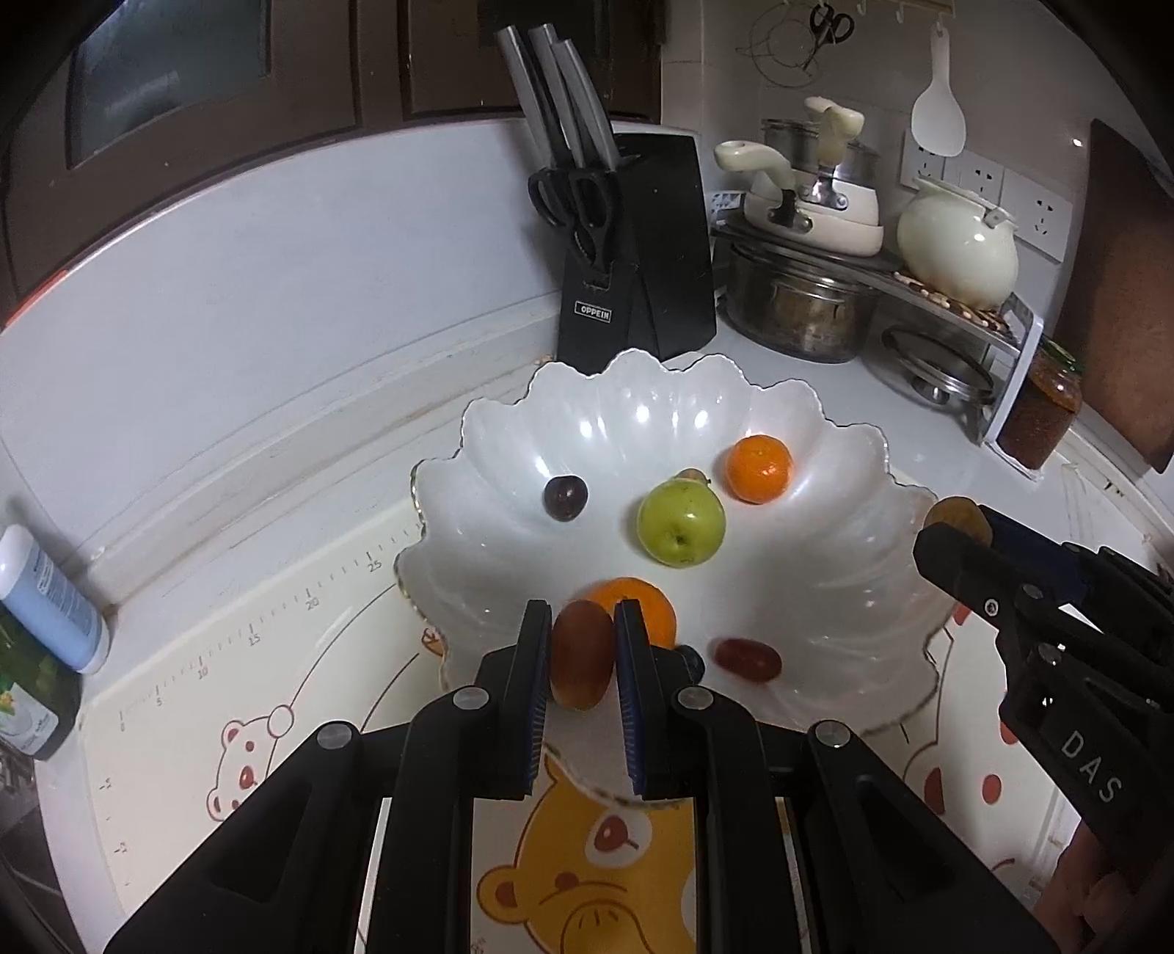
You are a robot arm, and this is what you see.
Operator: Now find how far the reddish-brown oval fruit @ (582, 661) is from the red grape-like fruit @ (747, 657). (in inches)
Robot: 4.9
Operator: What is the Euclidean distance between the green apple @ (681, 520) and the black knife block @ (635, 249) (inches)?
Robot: 8.8
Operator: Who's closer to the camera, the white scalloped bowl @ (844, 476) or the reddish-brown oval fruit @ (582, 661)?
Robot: reddish-brown oval fruit
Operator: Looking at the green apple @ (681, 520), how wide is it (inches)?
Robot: 1.9
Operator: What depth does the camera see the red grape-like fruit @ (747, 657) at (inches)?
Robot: 7.7
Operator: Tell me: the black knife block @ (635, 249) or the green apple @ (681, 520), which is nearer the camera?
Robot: green apple
